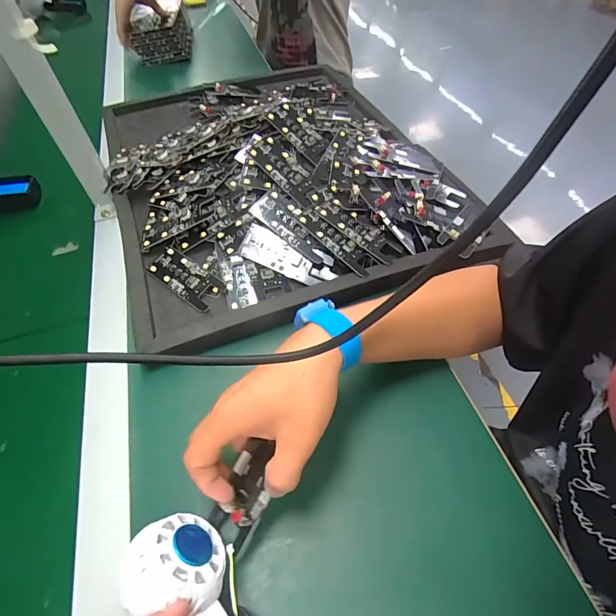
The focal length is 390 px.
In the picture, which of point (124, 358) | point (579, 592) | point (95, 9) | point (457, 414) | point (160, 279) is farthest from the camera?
point (95, 9)

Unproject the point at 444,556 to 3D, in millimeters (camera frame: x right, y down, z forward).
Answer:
(100, 182, 288)

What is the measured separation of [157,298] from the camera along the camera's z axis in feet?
1.398

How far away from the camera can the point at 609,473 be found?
27.3 cm

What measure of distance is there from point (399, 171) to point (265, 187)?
0.172m

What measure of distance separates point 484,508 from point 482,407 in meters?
0.839

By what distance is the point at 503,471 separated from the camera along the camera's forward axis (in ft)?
1.010

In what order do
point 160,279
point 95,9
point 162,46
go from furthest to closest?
point 95,9 → point 162,46 → point 160,279

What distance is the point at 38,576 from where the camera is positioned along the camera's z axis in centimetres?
35.7

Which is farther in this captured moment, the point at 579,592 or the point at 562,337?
the point at 562,337

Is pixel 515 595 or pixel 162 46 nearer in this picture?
pixel 515 595

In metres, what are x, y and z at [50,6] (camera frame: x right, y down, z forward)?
(-0.729, -0.852, 1.110)

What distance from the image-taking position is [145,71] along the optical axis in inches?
32.37

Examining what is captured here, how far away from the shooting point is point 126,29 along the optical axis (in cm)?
79.2

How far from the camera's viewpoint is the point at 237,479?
0.291 m

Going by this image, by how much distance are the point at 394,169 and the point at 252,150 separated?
0.579 feet

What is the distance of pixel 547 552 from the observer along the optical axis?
27.6cm

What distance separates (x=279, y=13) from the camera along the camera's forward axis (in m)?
0.834

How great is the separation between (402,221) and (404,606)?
0.357m

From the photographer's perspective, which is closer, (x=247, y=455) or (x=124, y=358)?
(x=124, y=358)

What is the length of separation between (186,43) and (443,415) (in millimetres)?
909

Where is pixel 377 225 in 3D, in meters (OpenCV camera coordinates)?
(0.079, -0.093, 0.445)

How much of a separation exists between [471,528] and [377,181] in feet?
1.174
